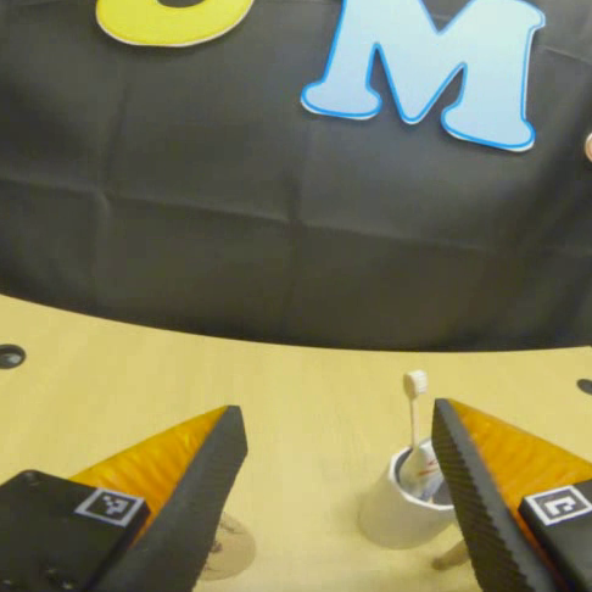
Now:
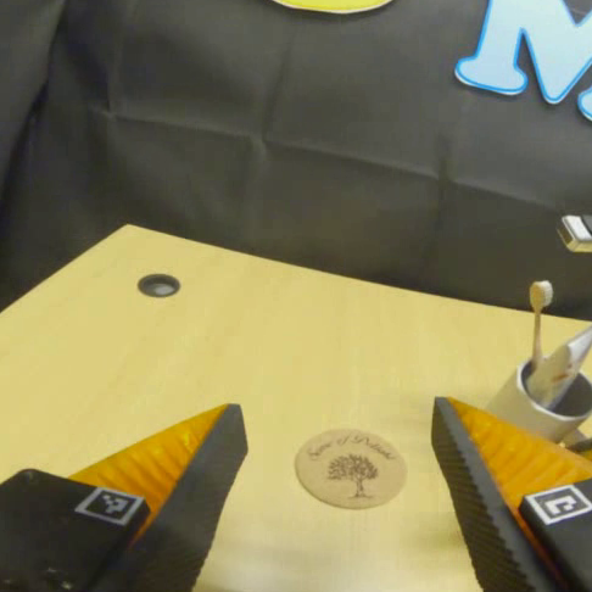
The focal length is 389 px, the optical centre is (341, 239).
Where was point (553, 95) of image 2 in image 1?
[412, 115]
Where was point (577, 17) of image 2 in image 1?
[440, 24]
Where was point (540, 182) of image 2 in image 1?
[402, 213]
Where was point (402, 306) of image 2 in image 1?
[259, 364]
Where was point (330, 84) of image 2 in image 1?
[166, 126]
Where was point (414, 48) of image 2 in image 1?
[259, 76]
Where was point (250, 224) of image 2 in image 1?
[101, 283]
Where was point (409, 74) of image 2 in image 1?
[248, 108]
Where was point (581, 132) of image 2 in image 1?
[447, 152]
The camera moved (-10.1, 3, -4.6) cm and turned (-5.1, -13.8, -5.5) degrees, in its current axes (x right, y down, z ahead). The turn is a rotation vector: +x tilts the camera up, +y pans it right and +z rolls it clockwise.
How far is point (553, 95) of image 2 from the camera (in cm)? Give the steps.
In image 1: (412, 115)
Lens distortion: too large to triangulate
Estimated depth: about 59.1 cm
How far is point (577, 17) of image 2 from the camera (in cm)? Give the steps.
In image 1: (440, 24)
Lens distortion: too large to triangulate
Estimated depth: about 52.3 cm
